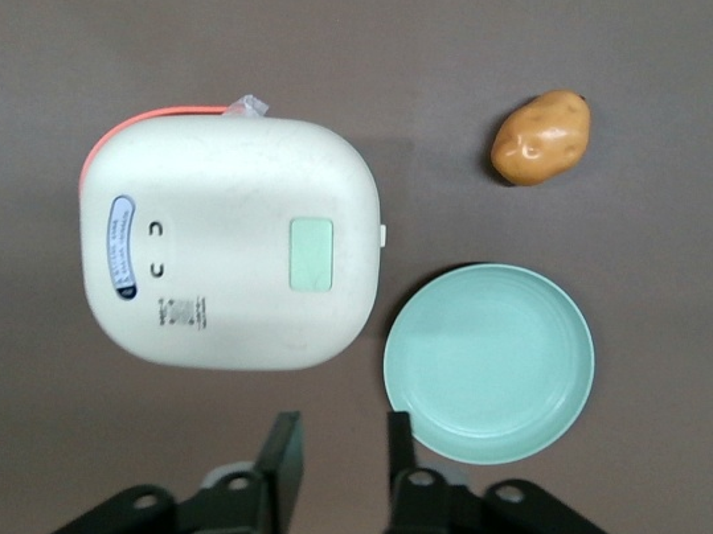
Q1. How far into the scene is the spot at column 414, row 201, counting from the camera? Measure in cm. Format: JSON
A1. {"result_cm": 48}

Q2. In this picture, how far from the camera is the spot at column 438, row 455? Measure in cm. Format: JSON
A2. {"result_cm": 52}

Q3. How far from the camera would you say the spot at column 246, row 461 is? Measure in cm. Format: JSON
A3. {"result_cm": 54}

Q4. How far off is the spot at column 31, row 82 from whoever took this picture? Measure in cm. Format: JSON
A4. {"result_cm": 49}

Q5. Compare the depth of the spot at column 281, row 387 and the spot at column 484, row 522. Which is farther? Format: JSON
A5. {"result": "spot at column 281, row 387"}

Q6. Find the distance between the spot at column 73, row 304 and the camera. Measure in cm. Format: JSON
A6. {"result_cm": 52}

